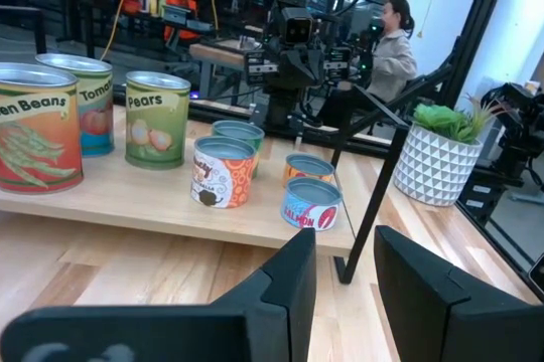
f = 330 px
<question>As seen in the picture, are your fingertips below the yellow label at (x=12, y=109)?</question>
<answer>yes</answer>
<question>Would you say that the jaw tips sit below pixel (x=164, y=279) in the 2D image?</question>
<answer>no</answer>
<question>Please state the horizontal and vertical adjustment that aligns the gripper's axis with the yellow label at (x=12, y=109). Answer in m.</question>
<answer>left: 0.251 metres and up: 0.024 metres</answer>
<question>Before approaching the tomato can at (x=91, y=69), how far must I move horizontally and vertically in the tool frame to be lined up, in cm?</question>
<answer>left: 24.8 centimetres and up: 5.3 centimetres</answer>
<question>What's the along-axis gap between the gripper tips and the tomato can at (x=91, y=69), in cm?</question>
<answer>26.6 centimetres</answer>
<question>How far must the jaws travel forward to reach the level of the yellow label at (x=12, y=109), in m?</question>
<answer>0.165 metres</answer>
